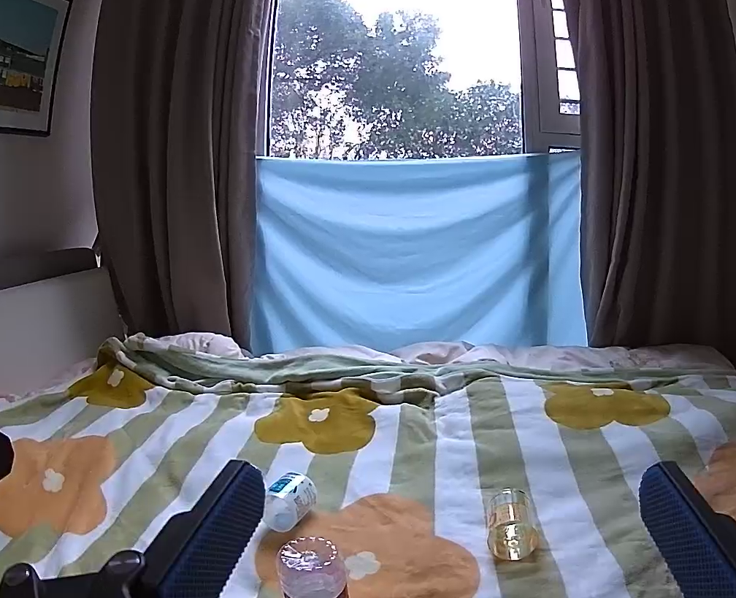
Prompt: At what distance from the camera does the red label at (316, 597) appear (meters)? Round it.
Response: 0.32 meters

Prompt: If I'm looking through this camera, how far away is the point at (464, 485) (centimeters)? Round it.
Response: 60 centimeters

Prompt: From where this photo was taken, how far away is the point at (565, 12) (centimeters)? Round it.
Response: 109 centimeters

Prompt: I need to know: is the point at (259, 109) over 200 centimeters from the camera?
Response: No

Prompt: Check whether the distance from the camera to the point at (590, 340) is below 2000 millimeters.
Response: Yes

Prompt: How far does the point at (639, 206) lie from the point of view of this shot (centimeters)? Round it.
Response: 104 centimeters

